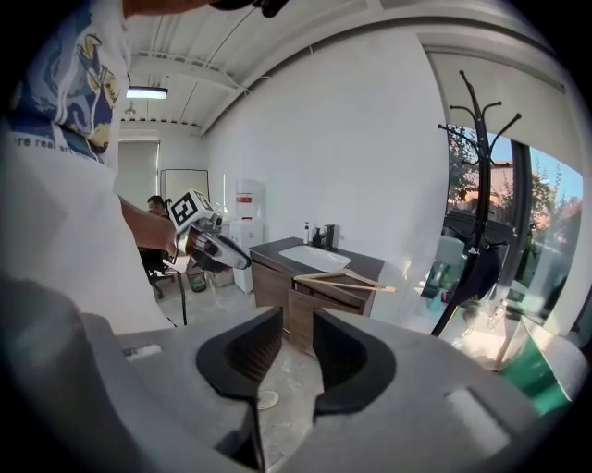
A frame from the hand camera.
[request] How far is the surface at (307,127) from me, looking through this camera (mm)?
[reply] Approx. 960 millimeters
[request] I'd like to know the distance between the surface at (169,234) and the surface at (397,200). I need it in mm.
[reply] Approx. 997 millimeters
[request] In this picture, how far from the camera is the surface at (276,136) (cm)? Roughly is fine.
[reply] Approx. 118 centimeters
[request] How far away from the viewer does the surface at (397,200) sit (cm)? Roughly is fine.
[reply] Approx. 70 centimeters
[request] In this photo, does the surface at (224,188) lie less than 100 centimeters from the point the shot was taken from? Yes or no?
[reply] No
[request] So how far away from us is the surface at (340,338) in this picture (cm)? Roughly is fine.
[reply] Approx. 7 centimeters
